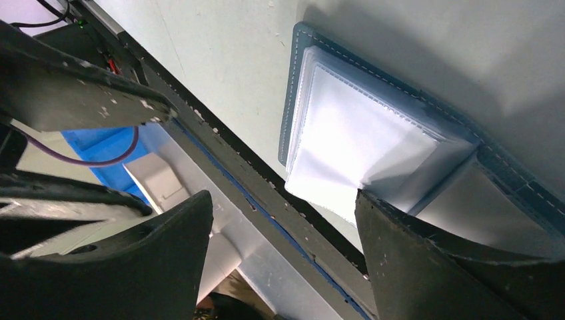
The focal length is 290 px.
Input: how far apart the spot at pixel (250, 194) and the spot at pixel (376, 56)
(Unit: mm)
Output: Close to 216 mm.
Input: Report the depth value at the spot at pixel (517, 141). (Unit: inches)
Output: Maybe 3.5 in.
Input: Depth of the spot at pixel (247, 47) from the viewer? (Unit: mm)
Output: About 160 mm from the camera.
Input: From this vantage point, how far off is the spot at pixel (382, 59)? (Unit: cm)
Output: It's about 10.5 cm away.
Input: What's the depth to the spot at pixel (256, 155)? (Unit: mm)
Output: Around 240 mm.
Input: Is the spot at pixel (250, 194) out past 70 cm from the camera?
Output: no
